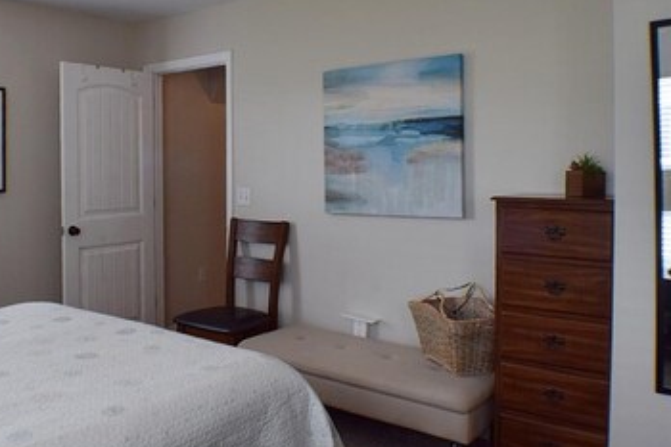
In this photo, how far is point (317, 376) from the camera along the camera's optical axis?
319 cm

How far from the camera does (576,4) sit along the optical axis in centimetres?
301

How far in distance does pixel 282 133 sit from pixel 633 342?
2256 mm

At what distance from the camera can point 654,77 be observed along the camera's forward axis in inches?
91.8

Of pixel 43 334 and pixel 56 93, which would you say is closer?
pixel 43 334

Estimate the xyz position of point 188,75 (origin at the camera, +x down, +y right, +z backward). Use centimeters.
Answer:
(-120, -119, -503)

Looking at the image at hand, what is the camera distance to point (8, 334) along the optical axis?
231 centimetres

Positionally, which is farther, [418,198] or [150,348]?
[418,198]

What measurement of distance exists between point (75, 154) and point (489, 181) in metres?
2.55

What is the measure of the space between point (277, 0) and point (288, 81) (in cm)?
51

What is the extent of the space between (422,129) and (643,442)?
5.50 ft

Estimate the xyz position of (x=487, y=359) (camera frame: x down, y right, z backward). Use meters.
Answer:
(0.61, 0.67, -3.09)

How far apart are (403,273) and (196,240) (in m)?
2.14

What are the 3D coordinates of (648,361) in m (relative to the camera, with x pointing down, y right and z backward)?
(0.47, 1.07, -2.45)

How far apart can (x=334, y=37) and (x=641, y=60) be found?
5.84 feet

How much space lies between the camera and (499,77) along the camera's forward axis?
10.6 ft

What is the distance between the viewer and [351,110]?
11.9 ft

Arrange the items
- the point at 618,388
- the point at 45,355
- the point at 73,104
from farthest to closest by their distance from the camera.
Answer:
the point at 73,104 > the point at 618,388 > the point at 45,355

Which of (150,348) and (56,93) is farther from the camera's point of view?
(56,93)

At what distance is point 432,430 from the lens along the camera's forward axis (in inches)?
114

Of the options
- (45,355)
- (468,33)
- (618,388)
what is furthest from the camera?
(468,33)

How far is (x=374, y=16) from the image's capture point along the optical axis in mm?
3552

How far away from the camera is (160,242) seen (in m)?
4.69
